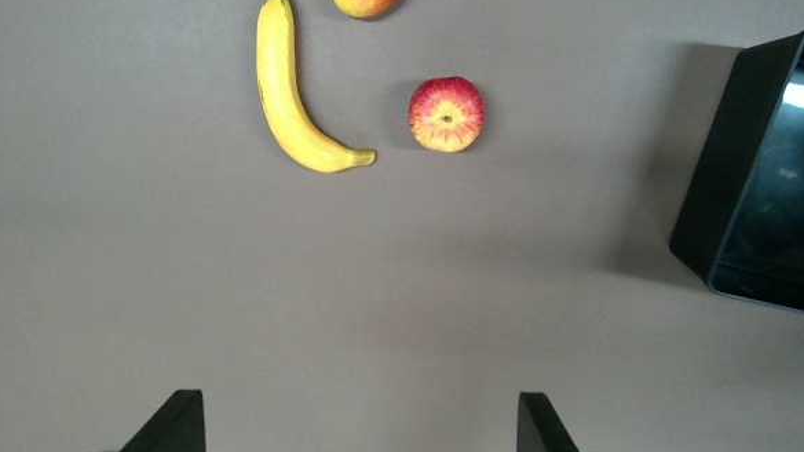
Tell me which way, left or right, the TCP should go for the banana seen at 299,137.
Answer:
For the banana seen at 299,137, it's left.
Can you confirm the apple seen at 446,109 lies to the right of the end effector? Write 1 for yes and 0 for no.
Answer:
1
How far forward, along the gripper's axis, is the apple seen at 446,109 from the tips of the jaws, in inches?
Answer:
13.9 in along the approach axis.
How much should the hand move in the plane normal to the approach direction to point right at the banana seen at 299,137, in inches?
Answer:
Go 3.4 in to the left and 4.4 in up.
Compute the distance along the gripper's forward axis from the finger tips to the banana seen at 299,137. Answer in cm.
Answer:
The banana seen at 299,137: 38.7 cm.
